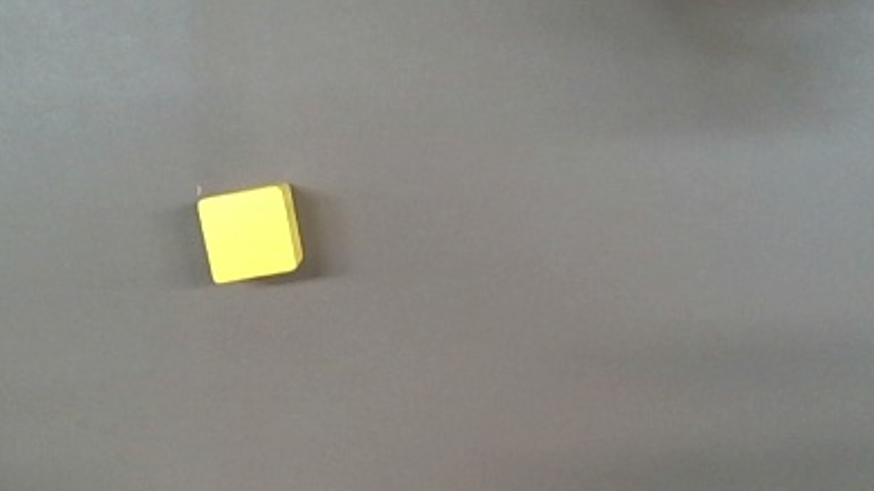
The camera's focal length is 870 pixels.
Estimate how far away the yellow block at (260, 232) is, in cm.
49.2
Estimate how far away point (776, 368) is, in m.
0.561
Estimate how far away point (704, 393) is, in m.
0.565
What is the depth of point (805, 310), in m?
0.552
